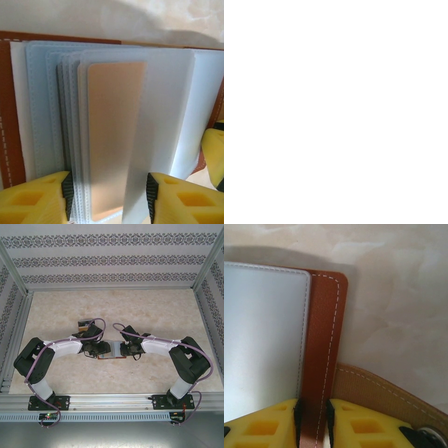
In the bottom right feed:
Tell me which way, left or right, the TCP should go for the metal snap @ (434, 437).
From what I can see, right.

